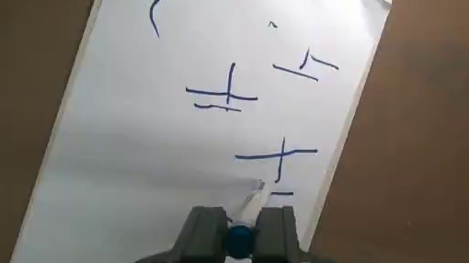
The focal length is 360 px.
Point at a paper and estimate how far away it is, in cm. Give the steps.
Pixel: (219, 76)
Endpoints: (72, 80), (333, 168)
Span in the image = sqrt((333 - 72)**2 + (168 - 80)**2) = 275 px
Actual span ~ 21.6 cm
Depth = focal length * actual span / span in the image = 360 * 21.6 / 275 = 28.3 cm
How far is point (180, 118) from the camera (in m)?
0.275
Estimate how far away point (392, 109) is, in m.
0.315
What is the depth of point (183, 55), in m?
0.271
